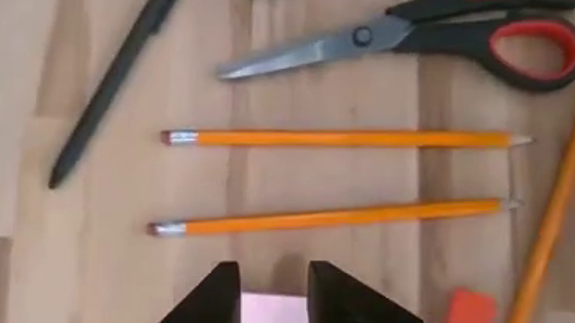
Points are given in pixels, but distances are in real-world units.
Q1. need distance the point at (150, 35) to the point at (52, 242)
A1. 12.9 centimeters.

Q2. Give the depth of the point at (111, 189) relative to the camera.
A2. 27.1 centimeters.

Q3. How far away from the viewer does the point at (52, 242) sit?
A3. 26.6 centimeters.

